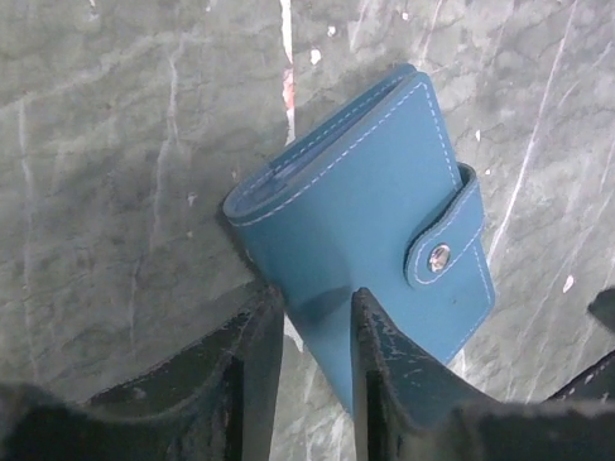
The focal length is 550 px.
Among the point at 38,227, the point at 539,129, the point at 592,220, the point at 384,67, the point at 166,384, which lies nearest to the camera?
the point at 166,384

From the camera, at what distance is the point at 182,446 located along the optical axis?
0.054m

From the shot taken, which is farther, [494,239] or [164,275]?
[494,239]

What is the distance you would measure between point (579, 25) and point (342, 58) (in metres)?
0.129

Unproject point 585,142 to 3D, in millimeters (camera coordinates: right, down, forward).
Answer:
(133, -42, 253)

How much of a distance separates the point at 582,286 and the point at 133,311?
0.816ft

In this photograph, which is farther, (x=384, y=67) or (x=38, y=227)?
(x=384, y=67)

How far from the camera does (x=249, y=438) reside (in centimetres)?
9.3

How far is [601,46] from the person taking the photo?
238 millimetres

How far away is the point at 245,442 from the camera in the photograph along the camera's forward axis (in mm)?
89

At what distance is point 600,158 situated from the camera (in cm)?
26.6

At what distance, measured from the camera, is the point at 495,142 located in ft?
0.692

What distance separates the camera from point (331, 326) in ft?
0.531

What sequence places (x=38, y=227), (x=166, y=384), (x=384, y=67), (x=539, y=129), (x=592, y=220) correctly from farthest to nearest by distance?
(x=592, y=220) > (x=539, y=129) > (x=384, y=67) > (x=38, y=227) > (x=166, y=384)

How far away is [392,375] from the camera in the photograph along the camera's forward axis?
84 mm

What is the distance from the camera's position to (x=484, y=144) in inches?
8.14

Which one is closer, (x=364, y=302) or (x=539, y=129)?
(x=364, y=302)

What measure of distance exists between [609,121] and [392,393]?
242mm

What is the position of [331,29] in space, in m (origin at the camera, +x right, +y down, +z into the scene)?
(0.007, -0.056, 0.152)

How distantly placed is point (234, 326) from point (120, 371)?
2.03 inches

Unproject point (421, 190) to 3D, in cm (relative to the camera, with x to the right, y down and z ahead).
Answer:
(3.5, -1.2, 16.7)

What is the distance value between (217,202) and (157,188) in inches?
0.67

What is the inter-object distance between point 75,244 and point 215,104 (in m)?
0.047
